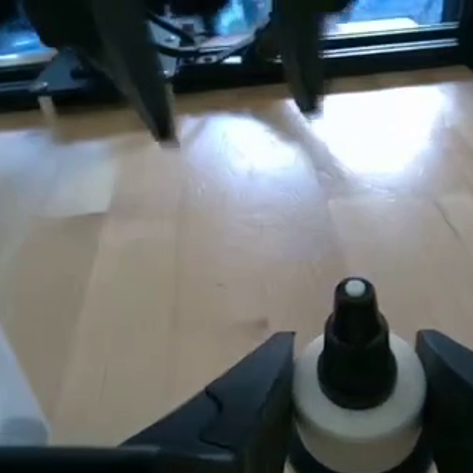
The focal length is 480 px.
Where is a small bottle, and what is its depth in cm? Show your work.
Position in the image: (361, 457)
Opposite edges: (294, 405), (423, 405)
Apparent size = 423 - 294 = 129 px
Actual size ≈ 2.3 cm
Distance from the camera = focal length × actual size / apparent size = 480 × 2.3 / 129 = 8.6 cm
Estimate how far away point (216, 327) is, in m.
0.234
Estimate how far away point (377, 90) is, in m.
0.447
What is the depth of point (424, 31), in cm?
49.6
